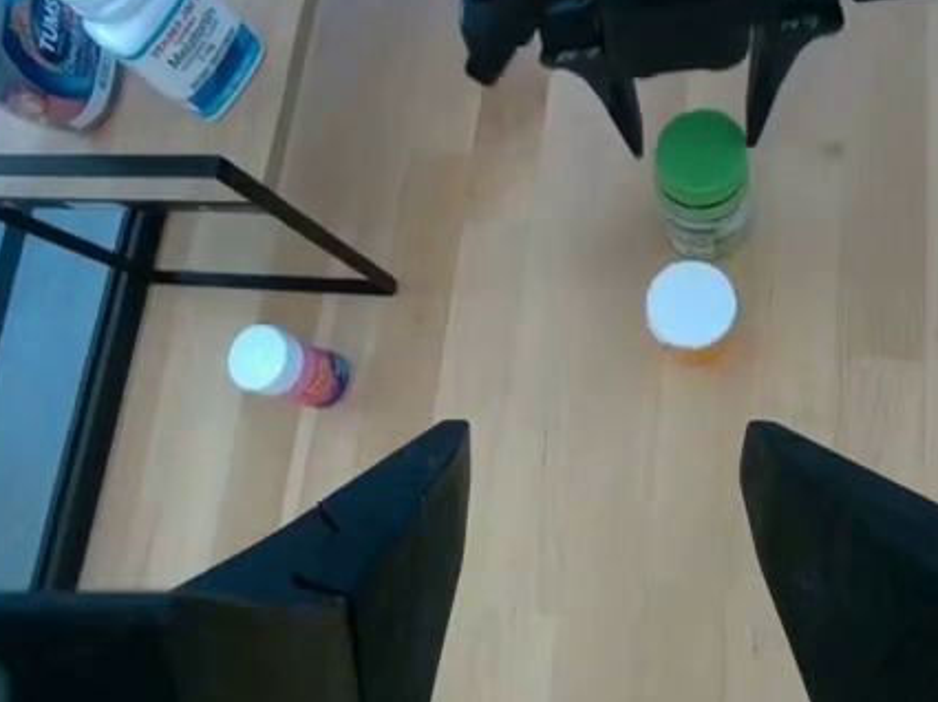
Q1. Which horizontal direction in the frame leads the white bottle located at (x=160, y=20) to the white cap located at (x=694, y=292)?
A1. right

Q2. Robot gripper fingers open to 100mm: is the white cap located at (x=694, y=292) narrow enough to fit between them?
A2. yes

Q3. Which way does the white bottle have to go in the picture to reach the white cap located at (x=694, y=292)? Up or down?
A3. down

